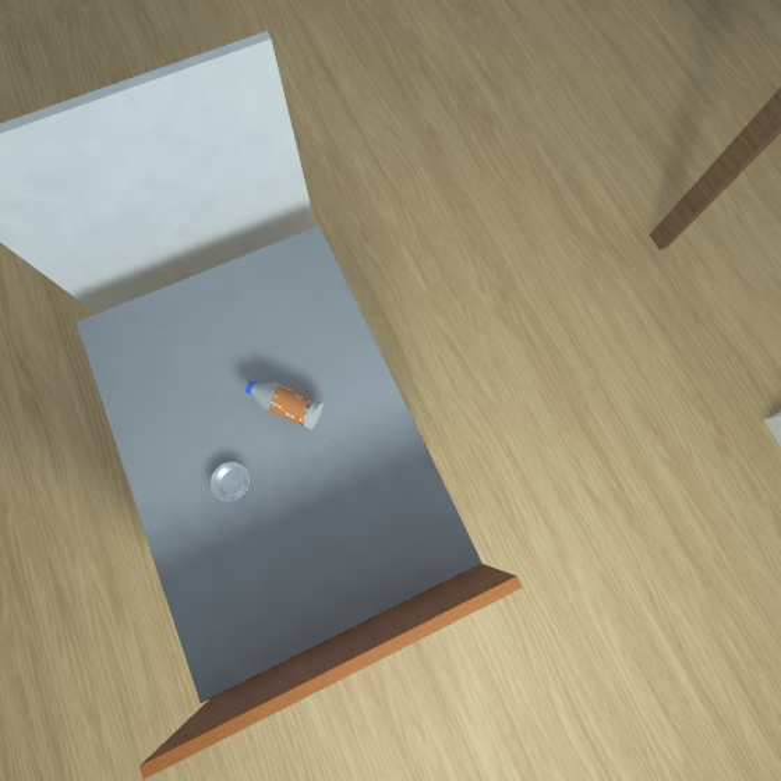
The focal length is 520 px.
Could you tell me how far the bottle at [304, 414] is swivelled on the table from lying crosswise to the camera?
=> 24 deg
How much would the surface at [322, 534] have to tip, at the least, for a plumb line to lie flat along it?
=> 90 deg
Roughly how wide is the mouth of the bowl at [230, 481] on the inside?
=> 7.8 cm
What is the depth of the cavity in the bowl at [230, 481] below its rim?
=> 1.7 cm
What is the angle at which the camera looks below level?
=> 75 deg
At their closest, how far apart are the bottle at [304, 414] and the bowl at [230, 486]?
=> 13.1 cm
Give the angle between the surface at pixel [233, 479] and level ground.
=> 1 deg
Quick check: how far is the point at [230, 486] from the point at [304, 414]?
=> 22.9 cm
